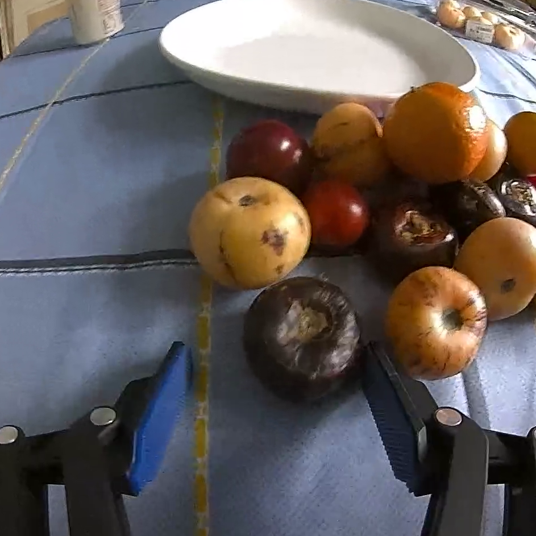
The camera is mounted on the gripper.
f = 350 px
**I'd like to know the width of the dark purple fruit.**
3.9 cm

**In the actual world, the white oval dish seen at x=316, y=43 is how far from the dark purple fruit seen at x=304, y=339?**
28.4 cm

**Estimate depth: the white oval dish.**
27.9 cm

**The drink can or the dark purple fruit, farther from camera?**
the drink can

